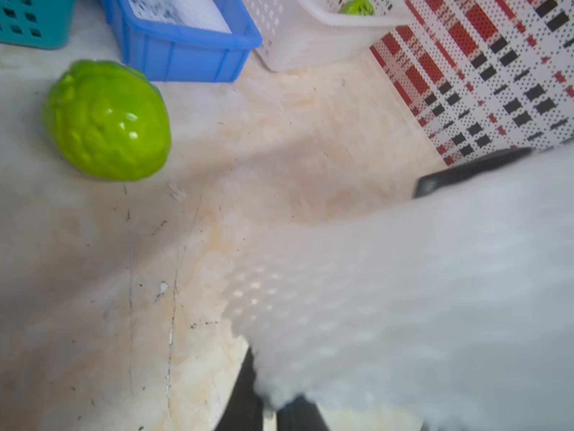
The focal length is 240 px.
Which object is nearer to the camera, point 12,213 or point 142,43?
point 12,213

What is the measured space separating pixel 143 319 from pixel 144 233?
5.8 centimetres

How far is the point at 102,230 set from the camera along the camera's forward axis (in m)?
0.166

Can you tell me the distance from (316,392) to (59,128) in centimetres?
18.4

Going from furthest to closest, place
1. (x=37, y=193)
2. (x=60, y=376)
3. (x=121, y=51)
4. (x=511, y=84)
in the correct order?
(x=511, y=84)
(x=121, y=51)
(x=37, y=193)
(x=60, y=376)

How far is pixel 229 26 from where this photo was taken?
10.77 inches

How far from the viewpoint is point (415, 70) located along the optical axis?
23.97 inches

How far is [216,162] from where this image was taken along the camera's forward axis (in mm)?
240

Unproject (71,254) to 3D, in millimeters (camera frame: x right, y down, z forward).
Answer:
(-144, 24, 151)

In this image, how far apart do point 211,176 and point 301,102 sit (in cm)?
19.8

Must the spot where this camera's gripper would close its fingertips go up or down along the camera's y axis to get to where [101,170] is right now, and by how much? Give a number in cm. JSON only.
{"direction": "up", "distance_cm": 7.7}

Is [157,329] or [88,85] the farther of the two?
[157,329]

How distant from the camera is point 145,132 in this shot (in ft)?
0.489

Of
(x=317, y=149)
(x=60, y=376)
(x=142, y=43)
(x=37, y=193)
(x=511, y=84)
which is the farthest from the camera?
(x=511, y=84)

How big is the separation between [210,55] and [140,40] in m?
0.066

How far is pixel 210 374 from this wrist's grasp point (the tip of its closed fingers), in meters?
0.107

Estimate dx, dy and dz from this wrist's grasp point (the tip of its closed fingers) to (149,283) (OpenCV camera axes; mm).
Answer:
(-94, -3, 75)

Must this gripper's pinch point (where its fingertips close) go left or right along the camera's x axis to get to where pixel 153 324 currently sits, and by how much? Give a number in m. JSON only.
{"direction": "left", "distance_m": 0.086}

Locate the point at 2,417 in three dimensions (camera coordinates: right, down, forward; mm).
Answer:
(-146, 96, 114)

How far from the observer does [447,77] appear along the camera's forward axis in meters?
0.577

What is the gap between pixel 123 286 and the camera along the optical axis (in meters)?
0.161

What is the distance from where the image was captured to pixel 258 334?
0.239 feet

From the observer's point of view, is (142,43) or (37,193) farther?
(142,43)

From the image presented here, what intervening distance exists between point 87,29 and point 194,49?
10.1cm

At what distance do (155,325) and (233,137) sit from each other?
0.609 ft

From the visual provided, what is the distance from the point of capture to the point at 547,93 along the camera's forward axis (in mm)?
498

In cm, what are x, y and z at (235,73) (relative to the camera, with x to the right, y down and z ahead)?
(-6.1, -15.5, 27.8)
